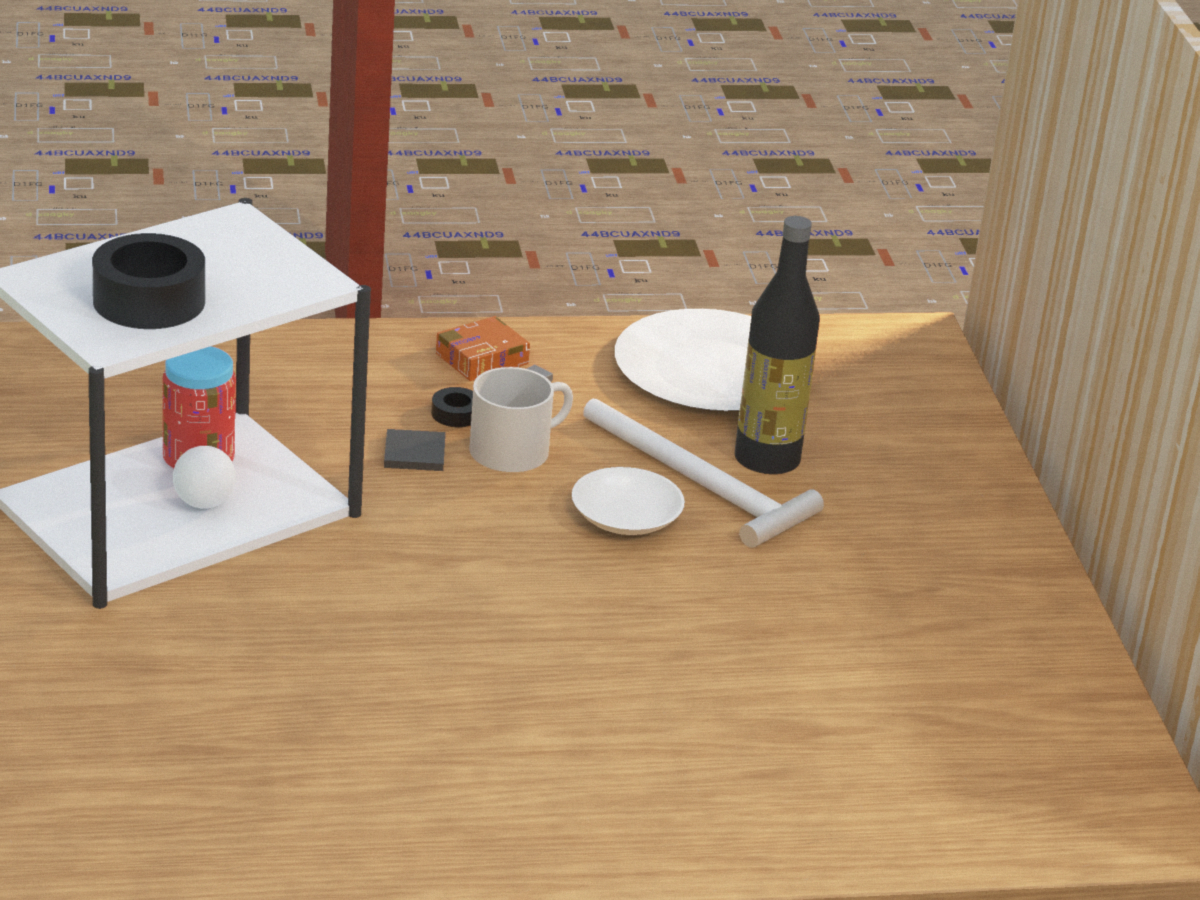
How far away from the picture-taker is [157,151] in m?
5.338

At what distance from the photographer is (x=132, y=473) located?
10.334 feet

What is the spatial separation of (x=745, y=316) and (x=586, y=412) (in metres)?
0.310

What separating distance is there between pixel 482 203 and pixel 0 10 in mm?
1201

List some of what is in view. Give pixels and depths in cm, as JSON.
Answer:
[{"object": "mug", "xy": [514, 418], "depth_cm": 319.8}, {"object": "bowl", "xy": [627, 500], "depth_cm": 319.8}]

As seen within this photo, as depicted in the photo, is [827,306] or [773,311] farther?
[827,306]

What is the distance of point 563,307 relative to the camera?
496.6 cm

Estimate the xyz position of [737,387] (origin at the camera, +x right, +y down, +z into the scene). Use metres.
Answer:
(0.162, -0.074, 3.422)

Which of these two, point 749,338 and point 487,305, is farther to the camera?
point 487,305

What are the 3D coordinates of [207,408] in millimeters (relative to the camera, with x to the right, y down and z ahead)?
(-420, -44, 3106)

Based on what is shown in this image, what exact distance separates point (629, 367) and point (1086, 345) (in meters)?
0.546

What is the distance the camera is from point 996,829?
2772mm

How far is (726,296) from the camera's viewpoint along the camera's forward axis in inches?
198.58

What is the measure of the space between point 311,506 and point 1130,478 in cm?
87.4

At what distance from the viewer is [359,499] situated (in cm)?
312.3

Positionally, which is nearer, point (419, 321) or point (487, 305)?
point (419, 321)

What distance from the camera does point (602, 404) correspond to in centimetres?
332.4

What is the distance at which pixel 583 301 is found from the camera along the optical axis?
16.369 ft
